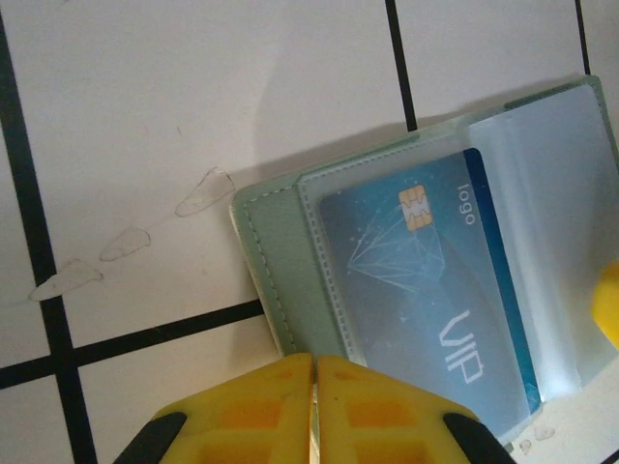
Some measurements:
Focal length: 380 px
In this picture, how far from the camera is the blue credit card at <426, 280>? (in cm)
=> 10.3
Next: the surface at <344, 25> or the surface at <81, 74>, which is closer to the camera?
=> surface at <81, 74>
Which sits in front relative to the camera, the surface at <455, 303> or the surface at <162, 199>?
=> surface at <162, 199>
The surface at <372, 108> further away than the surface at <103, 417>?
=> yes
does the surface at <360, 337> sit further than 7 centimetres away from the lens
=> yes
So how far is the surface at <344, 25> from the blue credit card at <426, 280>? (in cm)
=> 7.5
